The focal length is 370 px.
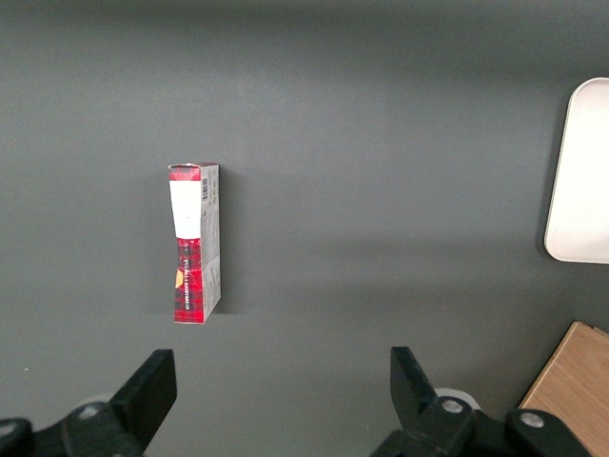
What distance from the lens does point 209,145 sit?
1.694ft

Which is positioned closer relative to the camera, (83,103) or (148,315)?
(83,103)

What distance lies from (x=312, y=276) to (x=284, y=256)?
0.052 m

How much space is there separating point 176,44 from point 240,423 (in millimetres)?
581

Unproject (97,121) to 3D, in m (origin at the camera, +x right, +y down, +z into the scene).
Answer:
(-0.291, -0.155, 0.508)

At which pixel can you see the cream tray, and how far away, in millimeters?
[581, 181], 532 millimeters

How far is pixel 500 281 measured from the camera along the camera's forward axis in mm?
563

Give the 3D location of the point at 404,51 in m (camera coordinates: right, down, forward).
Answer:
(0.131, -0.245, 0.496)

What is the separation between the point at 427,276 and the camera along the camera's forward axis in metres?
0.560

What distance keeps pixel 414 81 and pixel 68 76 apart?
1.541ft

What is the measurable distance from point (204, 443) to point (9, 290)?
0.388 metres

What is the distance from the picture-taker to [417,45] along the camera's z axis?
0.495 metres

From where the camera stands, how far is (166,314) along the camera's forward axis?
0.571 metres

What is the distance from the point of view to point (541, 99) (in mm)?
512

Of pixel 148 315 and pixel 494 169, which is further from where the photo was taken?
pixel 148 315

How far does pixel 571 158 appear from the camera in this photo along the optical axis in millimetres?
524

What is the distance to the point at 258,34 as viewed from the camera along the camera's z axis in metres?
0.489

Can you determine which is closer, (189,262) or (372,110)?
(189,262)
